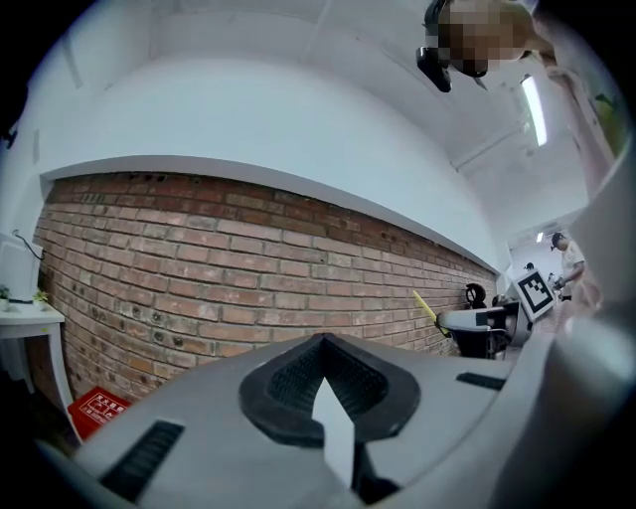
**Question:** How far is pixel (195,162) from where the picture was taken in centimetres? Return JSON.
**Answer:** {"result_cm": 37.1}

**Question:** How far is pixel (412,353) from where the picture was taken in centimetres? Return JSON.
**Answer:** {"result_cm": 7.0}

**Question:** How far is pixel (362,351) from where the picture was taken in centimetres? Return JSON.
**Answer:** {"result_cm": 8.0}

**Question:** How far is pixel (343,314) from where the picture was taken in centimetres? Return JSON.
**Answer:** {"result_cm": 55.8}

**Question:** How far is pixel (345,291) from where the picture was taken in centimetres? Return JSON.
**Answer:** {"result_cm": 58.5}

